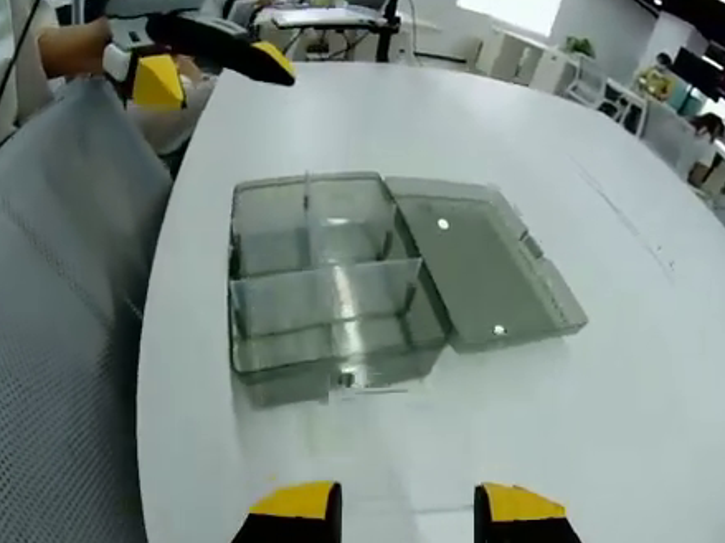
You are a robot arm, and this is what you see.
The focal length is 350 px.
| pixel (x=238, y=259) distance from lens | 8 inches |
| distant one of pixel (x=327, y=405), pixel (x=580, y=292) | Pixel (x=580, y=292) |
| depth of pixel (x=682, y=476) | 6 inches |
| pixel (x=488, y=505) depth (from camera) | 3 inches |
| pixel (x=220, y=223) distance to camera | 12 inches |
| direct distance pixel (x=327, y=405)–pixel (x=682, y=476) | 11 inches |
